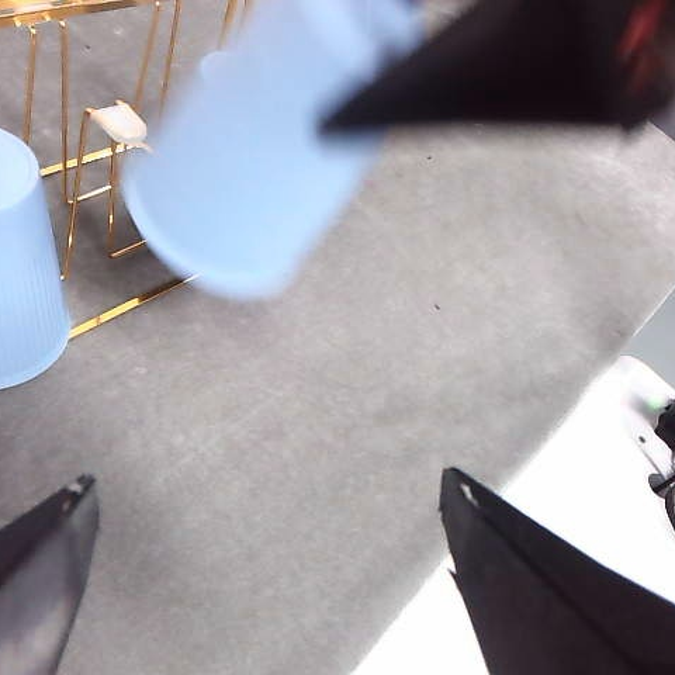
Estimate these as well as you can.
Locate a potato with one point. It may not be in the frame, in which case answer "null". null
